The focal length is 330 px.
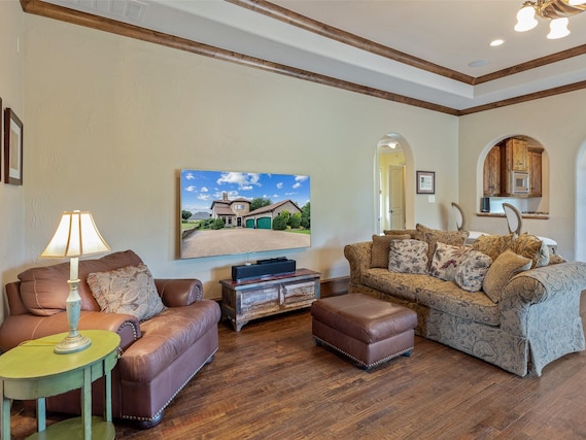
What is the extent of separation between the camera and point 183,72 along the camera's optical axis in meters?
3.46

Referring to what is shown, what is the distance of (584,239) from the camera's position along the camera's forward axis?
4.98 m

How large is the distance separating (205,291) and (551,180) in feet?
16.9

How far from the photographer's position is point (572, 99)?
15.3 ft

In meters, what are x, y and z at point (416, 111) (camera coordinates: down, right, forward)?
(-1.75, 2.00, 5.41)

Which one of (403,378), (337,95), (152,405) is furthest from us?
(337,95)

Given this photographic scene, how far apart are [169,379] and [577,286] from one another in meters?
3.06

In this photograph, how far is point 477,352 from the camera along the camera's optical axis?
2700 millimetres

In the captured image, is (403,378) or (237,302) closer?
(403,378)

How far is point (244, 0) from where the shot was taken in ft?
9.90

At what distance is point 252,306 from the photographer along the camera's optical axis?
3.43 metres

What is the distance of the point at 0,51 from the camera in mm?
2153

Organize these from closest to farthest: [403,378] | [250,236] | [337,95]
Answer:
[403,378] < [250,236] < [337,95]

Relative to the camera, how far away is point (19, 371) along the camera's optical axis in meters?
1.48

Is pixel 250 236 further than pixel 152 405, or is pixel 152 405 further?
pixel 250 236

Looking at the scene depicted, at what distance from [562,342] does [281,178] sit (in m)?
3.03

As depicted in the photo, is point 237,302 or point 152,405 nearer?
point 152,405

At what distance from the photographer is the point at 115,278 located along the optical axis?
2387 mm

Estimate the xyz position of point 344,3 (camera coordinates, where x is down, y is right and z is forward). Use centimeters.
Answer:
(-203, 48, 314)

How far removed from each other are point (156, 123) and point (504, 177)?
6557 millimetres

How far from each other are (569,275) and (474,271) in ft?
2.16

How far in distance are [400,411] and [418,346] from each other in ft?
3.39

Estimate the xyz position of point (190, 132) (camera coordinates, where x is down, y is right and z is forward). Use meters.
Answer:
(-0.92, -1.08, 3.52)
